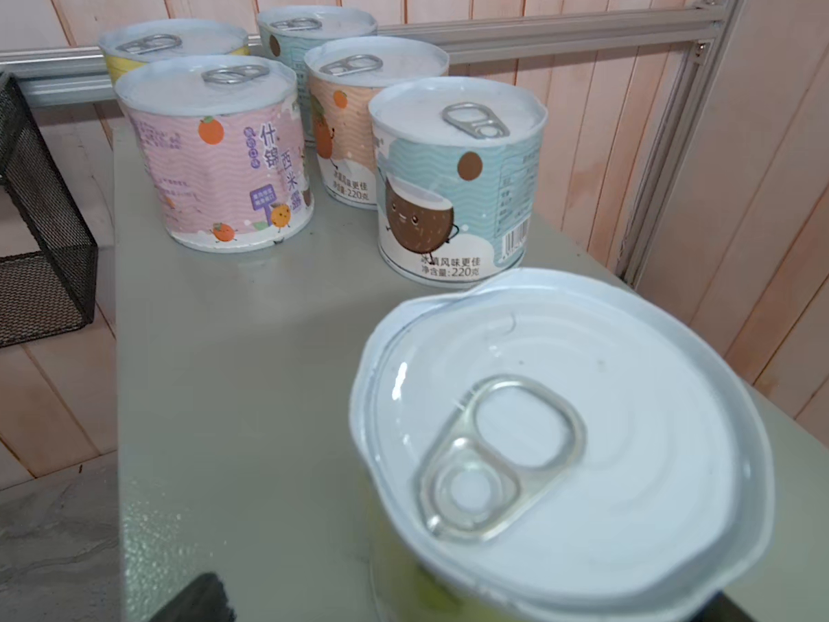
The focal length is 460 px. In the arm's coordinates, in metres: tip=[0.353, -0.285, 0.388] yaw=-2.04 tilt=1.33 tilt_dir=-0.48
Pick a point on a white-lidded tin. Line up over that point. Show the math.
White-lidded tin: at (354, 67)
Spot straight below the gripper: (440, 598)
Offset right in the picture ≈ -0.043 m
Offset up in the picture ≈ 0.220 m
Picture right, in the arm's axes = (cos(yaw), sin(yaw)) = (cos(-2.04), sin(-2.04)) = (-0.452, -0.892)
Picture up, in the arm's axes = (-sin(yaw), cos(yaw)) = (0.892, -0.452)
Move = offset right × picture right + offset up × picture up = -0.043 × (-0.452, -0.892) + 0.220 × (0.892, -0.452) = (0.216, -0.061) m
New position = tip + move = (0.353, -0.285) + (0.216, -0.061) = (0.569, -0.346) m
Length of the move = √(0.216² + (-0.061)²) = 0.224 m
Lined up already (within 0.02 m)? 0.224 ≥ 0.02, so no
